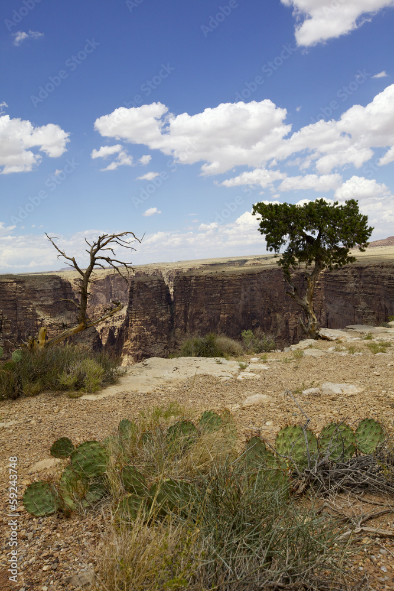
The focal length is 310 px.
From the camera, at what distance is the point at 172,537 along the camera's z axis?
164cm

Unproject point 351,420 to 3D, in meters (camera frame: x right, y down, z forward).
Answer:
(1.67, 1.35, 3.36)

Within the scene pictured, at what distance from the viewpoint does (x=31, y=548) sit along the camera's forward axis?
206cm

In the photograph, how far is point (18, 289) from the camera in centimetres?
3741

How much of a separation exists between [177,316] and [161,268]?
32.7 metres

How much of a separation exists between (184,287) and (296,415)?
129 feet

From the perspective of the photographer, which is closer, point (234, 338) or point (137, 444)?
point (137, 444)

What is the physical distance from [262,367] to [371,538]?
20.5 feet

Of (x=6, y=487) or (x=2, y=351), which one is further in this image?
(x=2, y=351)

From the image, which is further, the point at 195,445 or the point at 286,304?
the point at 286,304

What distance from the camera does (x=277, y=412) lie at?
401cm

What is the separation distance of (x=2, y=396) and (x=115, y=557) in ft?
17.9

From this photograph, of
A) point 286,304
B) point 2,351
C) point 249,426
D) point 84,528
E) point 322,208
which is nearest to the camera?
point 84,528

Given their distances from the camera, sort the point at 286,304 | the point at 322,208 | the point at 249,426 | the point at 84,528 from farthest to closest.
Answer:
the point at 286,304
the point at 322,208
the point at 249,426
the point at 84,528

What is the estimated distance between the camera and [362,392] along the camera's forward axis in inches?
171

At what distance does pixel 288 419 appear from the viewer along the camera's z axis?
3678 millimetres

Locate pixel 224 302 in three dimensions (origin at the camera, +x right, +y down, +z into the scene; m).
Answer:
(3.43, 0.93, 39.22)

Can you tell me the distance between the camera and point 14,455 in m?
3.50

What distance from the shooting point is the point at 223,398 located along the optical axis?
209 inches

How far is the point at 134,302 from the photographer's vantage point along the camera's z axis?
4147 cm

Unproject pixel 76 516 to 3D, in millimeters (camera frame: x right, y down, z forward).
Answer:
(-911, 1673, 2348)

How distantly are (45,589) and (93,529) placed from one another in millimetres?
497

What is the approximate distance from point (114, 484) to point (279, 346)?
33.5 metres
